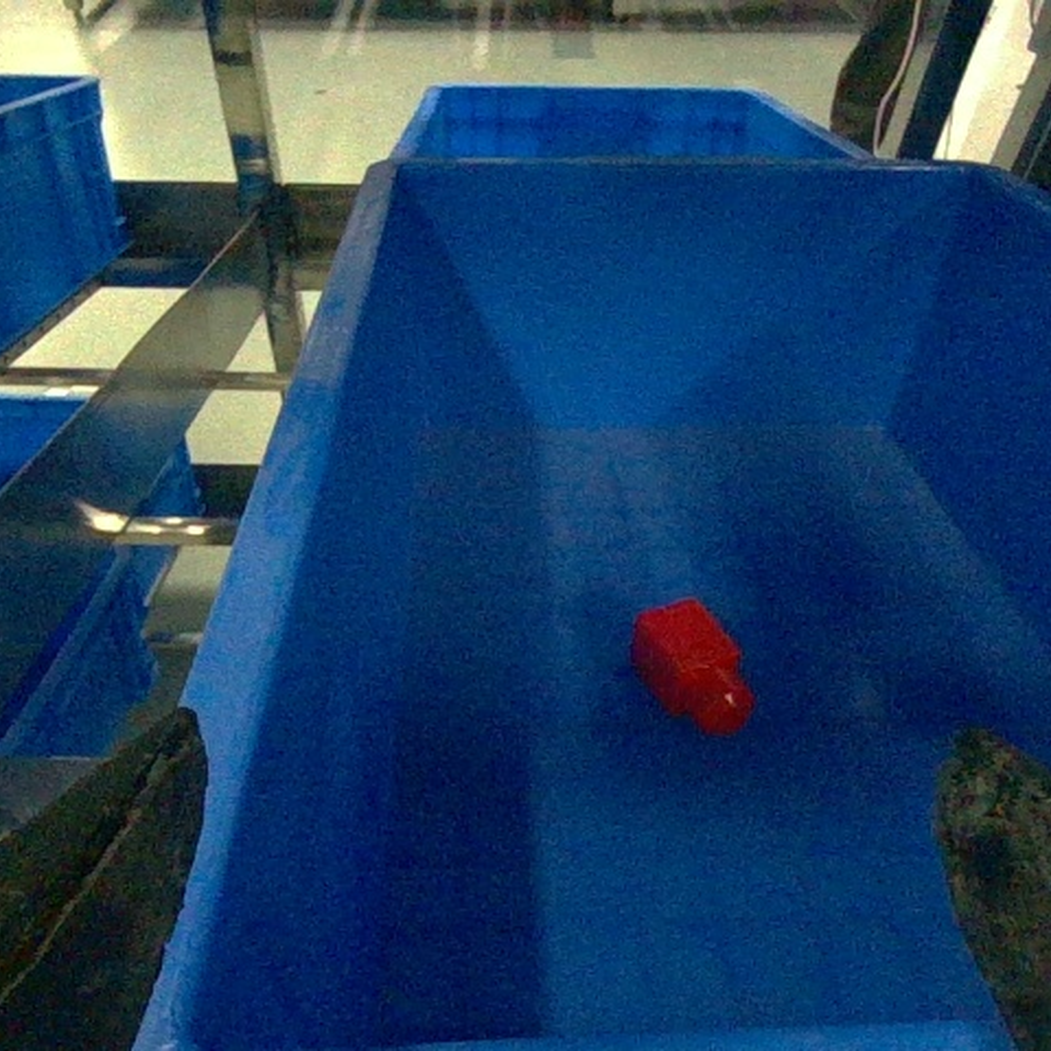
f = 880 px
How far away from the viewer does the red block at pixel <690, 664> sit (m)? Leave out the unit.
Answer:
0.368
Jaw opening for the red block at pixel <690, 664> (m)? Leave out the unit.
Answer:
0.042
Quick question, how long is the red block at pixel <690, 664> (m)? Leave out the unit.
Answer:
0.063
